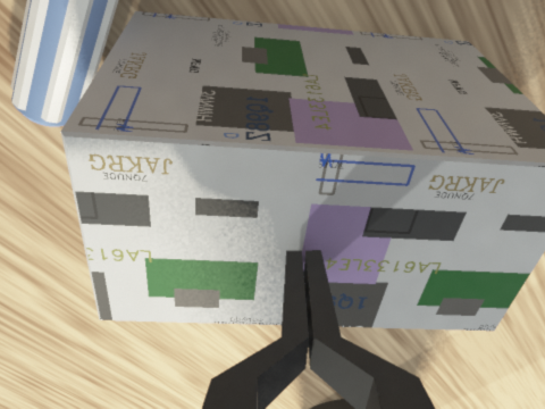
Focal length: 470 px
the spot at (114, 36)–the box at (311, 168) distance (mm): 109
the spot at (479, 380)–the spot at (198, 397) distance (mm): 202
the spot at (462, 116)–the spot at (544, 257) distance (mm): 173
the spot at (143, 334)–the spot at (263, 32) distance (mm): 201
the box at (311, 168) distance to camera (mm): 110
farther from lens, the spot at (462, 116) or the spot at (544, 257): spot at (544, 257)
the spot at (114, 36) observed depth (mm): 176
